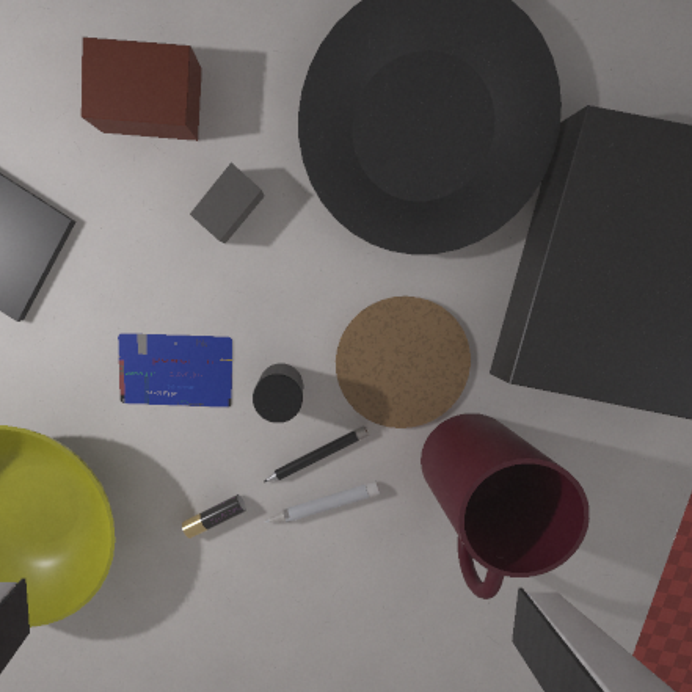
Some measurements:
Operator: Would moving the gripper 0.19 metres in its pointing direction leave it still before the coaster at (402, 361)?
Robot: Yes
Operator: What's the left-right separation from the fingertips to the plate at (429, 120)? Tell me briefly.
Robot: Roughly 0.102 metres right for the plate at (429, 120).
Operator: From this vantage point, how far off is the battery at (214, 517)? Tell me briefly.
Robot: Its depth is about 0.390 metres.
Operator: In tool terms, how much left/right and up/down until the tool tip points at the point at (413, 90)? Tell me briefly.
Robot: It needs 0.090 metres right and 0.193 metres up.
